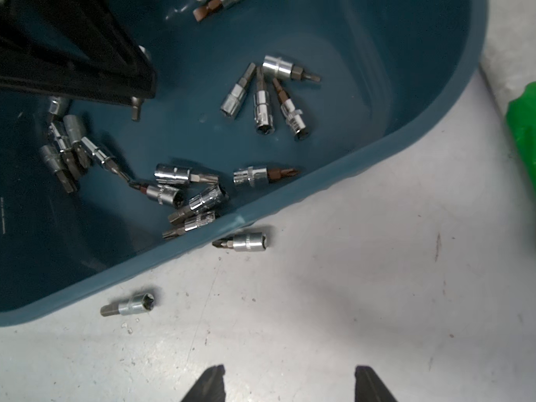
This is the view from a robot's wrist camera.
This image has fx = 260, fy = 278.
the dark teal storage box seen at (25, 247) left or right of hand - Left
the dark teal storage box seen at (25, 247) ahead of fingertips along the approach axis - 0.067 metres
